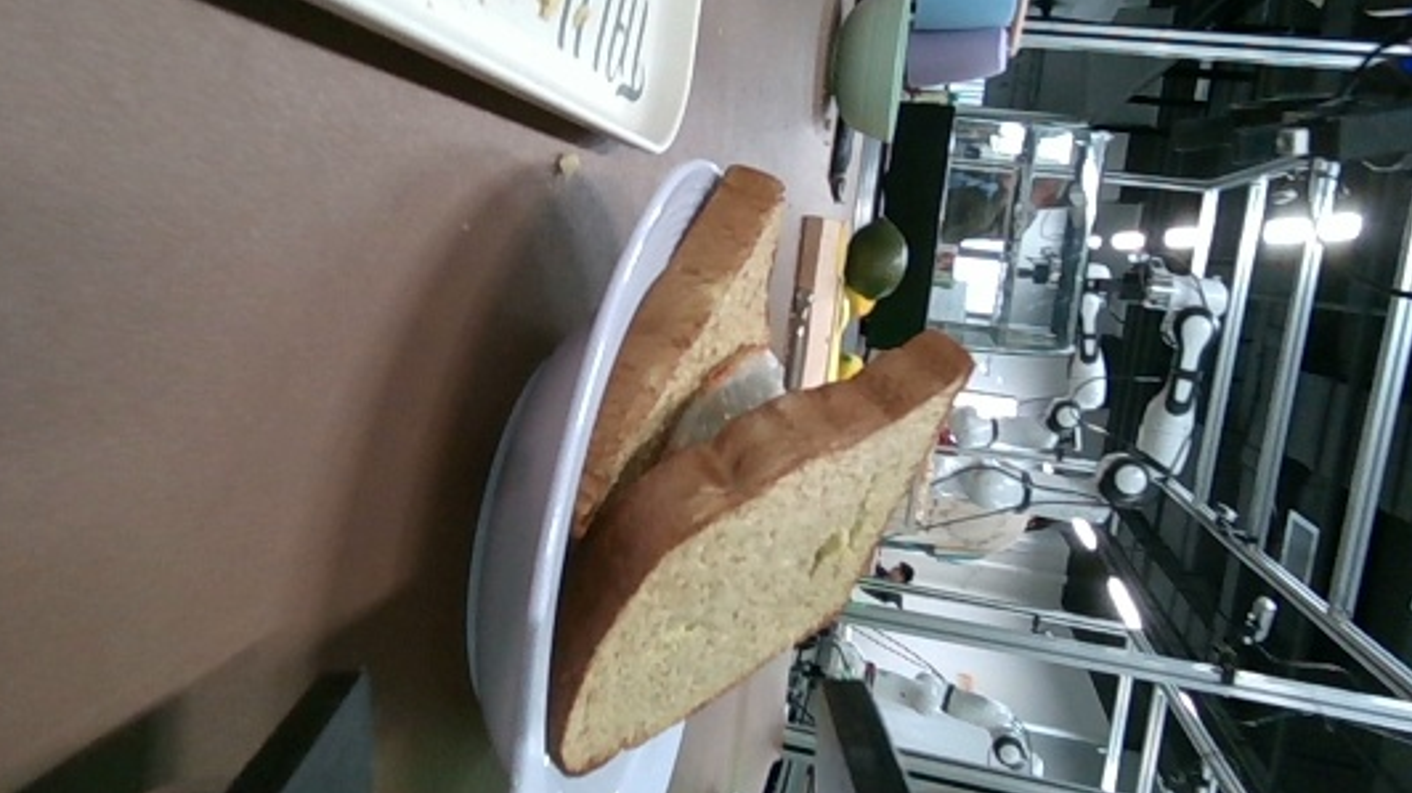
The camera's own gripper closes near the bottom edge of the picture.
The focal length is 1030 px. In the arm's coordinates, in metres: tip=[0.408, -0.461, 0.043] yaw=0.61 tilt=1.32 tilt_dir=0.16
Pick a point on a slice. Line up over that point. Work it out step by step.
Slice: at (699, 316)
Where the gripper would land: (303, 691)
Error right in the image ≈ 0.124 m
Error up in the image ≈ 0.016 m
Image right, in the arm's axes = (cos(yaw), sin(yaw)) = (cos(0.61), sin(0.61)) = (0.820, 0.573)
Image up, in the arm's axes = (-sin(yaw), cos(yaw)) = (-0.573, 0.820)
Move = error right × image right + error up × image up = 0.124 × (0.820, 0.573) + 0.016 × (-0.573, 0.820) = (0.093, 0.084) m
New position = tip + move = (0.408, -0.461) + (0.093, 0.084) = (0.501, -0.377) m
Length of the move = √(0.093² + 0.084²) = 0.125 m
Lined up to begin with (within 0.02 m)? 0.125 ≥ 0.02, so no
